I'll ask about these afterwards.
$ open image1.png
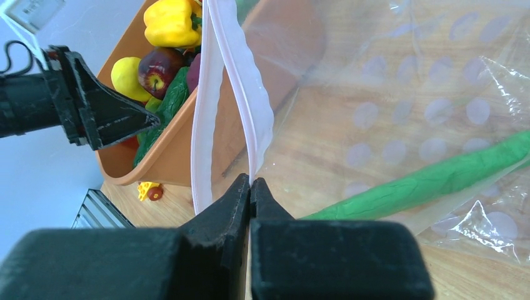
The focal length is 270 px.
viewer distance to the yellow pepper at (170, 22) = 369 mm
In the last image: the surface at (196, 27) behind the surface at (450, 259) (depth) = 114 mm
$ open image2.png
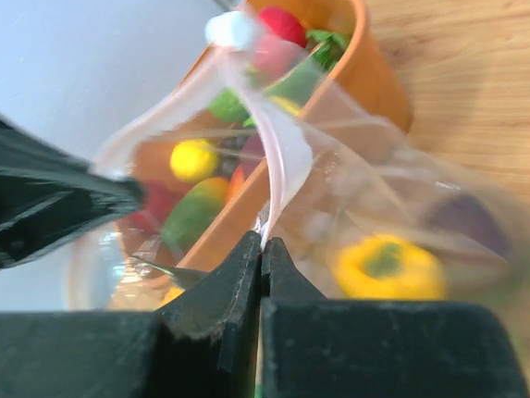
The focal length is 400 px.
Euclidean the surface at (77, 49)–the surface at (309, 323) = 829 mm
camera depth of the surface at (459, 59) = 477 mm
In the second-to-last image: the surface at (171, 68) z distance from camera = 380 mm
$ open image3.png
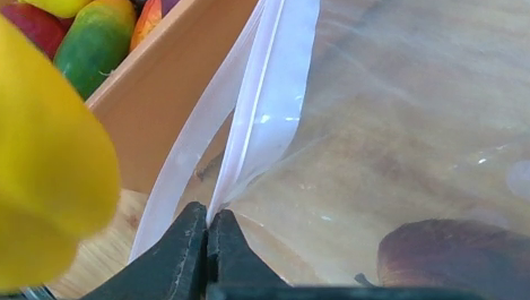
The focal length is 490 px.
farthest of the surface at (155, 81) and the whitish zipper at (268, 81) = the surface at (155, 81)
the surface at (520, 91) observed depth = 334 mm
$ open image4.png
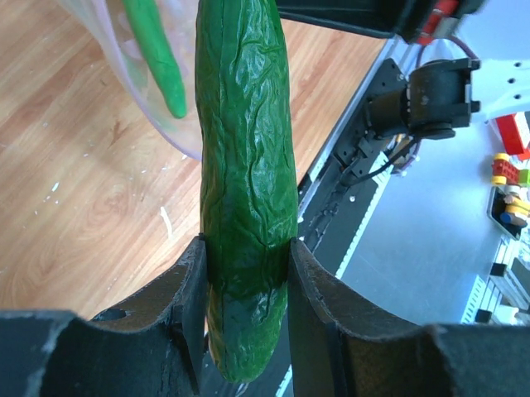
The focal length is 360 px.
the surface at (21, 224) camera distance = 291 mm
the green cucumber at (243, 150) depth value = 118 mm
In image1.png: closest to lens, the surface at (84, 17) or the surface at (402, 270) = the surface at (402, 270)
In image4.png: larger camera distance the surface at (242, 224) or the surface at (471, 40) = the surface at (471, 40)
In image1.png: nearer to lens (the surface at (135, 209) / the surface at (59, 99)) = the surface at (59, 99)
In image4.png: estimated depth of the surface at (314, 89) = 481 mm
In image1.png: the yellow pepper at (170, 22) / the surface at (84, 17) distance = 406 mm
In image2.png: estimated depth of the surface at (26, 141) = 209 mm
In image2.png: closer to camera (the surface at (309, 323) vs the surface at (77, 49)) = the surface at (309, 323)
